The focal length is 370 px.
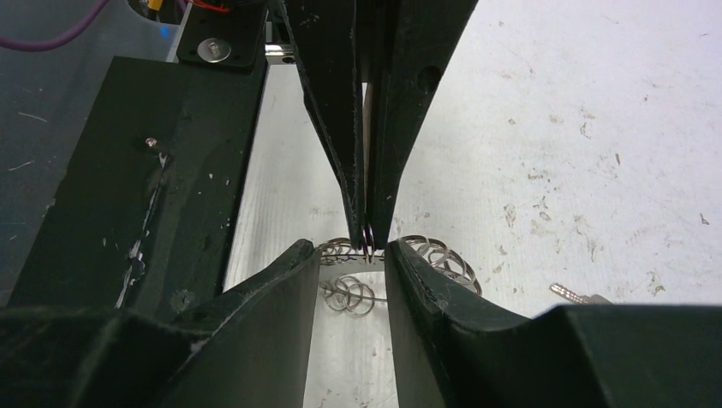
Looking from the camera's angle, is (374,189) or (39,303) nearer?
(374,189)

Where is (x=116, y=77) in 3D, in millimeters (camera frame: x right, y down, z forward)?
(-217, -113, 325)

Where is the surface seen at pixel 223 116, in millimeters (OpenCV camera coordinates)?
(-120, -77, 324)

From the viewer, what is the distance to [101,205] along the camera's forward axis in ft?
0.914

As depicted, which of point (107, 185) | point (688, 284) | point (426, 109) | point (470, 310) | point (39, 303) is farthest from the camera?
point (688, 284)

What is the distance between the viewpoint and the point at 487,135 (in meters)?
0.353

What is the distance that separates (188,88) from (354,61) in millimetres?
274

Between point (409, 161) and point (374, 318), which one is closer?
point (374, 318)

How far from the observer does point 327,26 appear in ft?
0.335

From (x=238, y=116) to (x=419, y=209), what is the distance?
0.580 ft

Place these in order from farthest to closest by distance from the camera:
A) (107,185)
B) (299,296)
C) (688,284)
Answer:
(688,284), (107,185), (299,296)

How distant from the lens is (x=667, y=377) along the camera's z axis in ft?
0.100

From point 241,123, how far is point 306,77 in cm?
22.9

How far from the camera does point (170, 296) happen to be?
26.0cm

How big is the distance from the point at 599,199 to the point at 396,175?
0.286 metres

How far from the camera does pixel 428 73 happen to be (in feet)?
0.378

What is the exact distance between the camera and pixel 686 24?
0.461 metres

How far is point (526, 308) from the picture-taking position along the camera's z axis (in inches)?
11.40

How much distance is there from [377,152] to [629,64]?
0.436 metres

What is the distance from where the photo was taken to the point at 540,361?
3.1 cm

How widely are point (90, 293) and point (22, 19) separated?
0.911ft

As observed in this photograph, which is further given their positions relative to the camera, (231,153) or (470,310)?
(231,153)

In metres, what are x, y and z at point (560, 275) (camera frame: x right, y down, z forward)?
(0.163, 0.059, 0.304)
